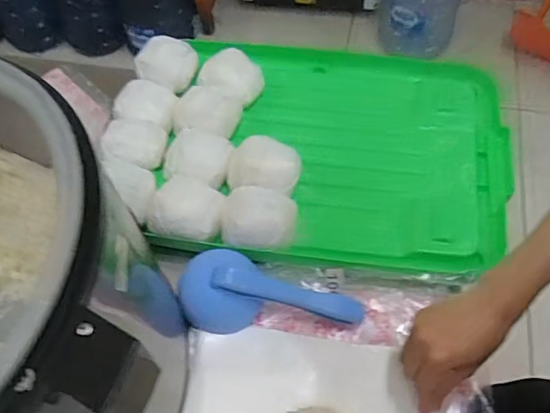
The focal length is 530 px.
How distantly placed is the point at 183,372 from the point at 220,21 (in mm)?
1888

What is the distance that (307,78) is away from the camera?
0.824 metres

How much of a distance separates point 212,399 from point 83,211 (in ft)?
1.049

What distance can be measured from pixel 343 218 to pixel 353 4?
1822mm

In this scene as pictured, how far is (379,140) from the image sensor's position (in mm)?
744

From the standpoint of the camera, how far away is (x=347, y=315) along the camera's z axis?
581mm

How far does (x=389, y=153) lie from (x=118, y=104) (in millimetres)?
372

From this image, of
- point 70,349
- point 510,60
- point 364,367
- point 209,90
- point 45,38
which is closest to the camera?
point 70,349

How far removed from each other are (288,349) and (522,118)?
57.53 inches

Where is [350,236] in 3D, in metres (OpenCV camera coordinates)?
(0.092, 0.036, 0.655)

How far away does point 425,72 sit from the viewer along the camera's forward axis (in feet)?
2.637

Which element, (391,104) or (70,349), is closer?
(70,349)

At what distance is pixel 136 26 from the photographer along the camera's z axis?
6.439ft

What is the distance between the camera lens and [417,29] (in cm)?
184.1

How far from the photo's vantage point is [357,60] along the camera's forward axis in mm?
835

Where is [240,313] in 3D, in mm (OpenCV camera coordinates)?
(-40, 121, 603)

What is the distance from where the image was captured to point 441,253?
2.036 ft

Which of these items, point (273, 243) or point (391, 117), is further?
point (391, 117)

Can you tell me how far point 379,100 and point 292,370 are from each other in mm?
415

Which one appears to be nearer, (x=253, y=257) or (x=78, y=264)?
(x=78, y=264)

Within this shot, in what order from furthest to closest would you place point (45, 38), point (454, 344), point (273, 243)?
1. point (45, 38)
2. point (273, 243)
3. point (454, 344)

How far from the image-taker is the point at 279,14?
2203 millimetres

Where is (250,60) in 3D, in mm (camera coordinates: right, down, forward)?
(-37, -217, 802)
